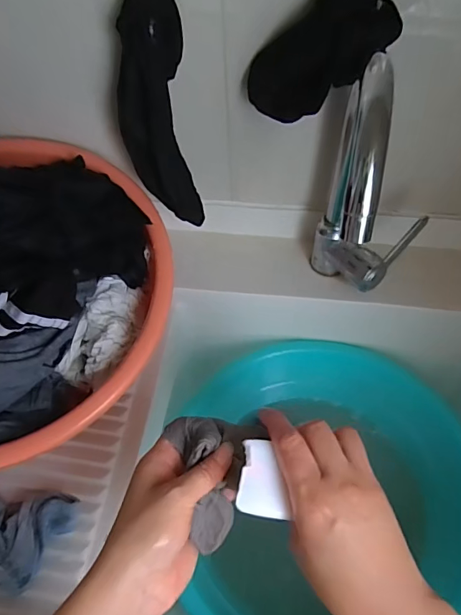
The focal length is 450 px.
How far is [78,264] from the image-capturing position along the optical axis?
462mm

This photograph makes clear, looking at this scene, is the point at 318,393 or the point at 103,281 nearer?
the point at 103,281

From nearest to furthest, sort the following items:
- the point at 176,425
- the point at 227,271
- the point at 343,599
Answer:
the point at 343,599 < the point at 176,425 < the point at 227,271

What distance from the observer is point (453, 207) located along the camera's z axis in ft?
1.84

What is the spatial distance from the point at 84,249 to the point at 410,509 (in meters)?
0.55

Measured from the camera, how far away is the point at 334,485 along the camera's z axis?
0.30 meters

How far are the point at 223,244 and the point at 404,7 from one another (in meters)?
0.62

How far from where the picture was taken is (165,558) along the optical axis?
0.963 feet

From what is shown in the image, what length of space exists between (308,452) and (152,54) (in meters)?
0.35

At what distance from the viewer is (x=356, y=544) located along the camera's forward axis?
28.0 cm

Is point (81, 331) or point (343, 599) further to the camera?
point (81, 331)

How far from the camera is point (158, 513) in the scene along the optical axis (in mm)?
299

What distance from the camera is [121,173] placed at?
511mm

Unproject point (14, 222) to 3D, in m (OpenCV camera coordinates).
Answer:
(-0.183, -0.072, 0.383)

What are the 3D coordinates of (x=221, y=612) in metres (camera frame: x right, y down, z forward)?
(-0.010, 0.318, 0.468)

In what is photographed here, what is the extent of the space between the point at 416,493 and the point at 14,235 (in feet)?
1.93

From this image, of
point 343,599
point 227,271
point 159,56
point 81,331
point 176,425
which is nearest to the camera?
point 343,599

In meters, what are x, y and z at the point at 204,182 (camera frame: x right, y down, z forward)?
(-0.033, -0.154, 0.563)

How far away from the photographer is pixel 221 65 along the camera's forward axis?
44.5cm

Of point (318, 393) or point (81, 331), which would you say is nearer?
point (81, 331)

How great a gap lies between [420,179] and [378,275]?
0.455 ft

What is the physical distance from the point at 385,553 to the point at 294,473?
0.235ft

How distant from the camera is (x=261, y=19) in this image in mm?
424
